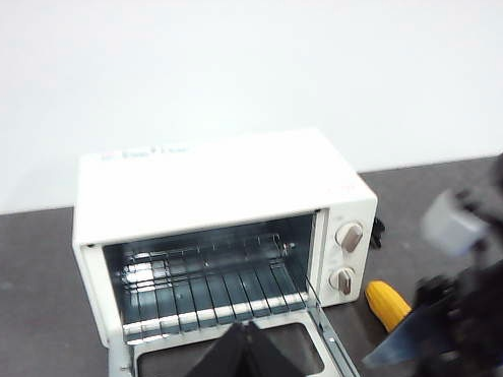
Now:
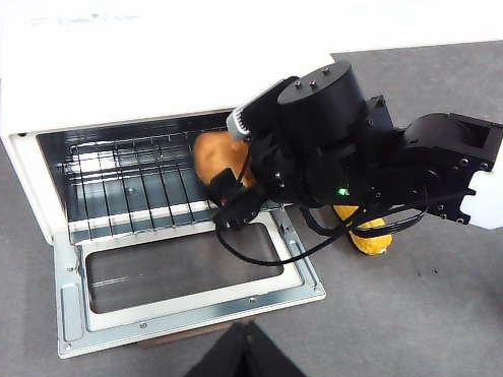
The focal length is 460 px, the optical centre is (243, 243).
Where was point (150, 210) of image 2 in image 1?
[197, 313]
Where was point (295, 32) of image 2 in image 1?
[321, 154]
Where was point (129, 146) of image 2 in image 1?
[179, 257]
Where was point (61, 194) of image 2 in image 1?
[118, 300]
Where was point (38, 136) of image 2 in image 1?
[103, 247]
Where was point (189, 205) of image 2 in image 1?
[232, 307]
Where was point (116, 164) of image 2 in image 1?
[167, 273]
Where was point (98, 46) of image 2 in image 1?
[155, 174]
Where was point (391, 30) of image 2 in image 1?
[412, 150]
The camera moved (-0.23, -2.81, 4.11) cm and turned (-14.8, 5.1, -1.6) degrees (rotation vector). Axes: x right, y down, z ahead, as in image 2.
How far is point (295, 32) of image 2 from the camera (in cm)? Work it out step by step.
In image 1: (321, 154)
Lens distortion: small
With the camera's turn undone = (321, 154) rotated by (14.8, -5.1, 1.6) degrees = (289, 25)
Shift in y = 25 − 32 = -7 px, too small to triangulate
Depth by eye ≈ 55.5 cm
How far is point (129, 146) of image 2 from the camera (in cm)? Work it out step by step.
In image 1: (179, 257)
Lens distortion: small
With the camera's turn undone = (179, 257) rotated by (14.8, -5.1, 1.6) degrees = (135, 133)
Shift in y = 133 − 146 = -13 px
Pixels from centre = 133 − 243 = -110 px
Depth = (focal length × move down − pixels from centre × move ahead) ÷ shift = (460 × (-2.81) − (-110) × 4.11) ÷ (-13) = (-1292.6 − (-452.1)) ÷ (-13) = -840.5 ÷ (-13) = 64.7 cm
